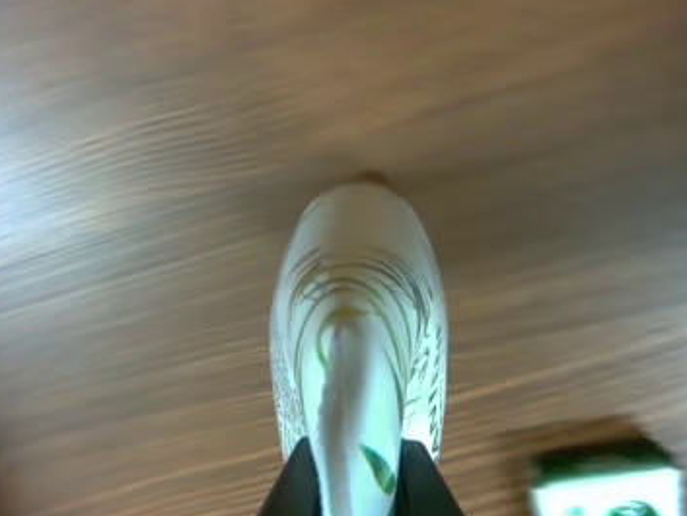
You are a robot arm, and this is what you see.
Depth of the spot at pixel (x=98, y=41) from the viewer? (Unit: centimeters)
Close to 26 centimeters.
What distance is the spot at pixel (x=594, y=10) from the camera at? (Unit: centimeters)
That's 23 centimeters.
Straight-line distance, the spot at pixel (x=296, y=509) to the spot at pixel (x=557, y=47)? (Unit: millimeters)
About 218 millimeters apart.
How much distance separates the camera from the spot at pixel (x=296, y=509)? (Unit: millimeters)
70 millimeters or so.
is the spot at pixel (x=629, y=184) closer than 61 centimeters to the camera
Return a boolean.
True
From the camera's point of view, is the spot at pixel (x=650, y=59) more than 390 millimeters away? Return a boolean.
False
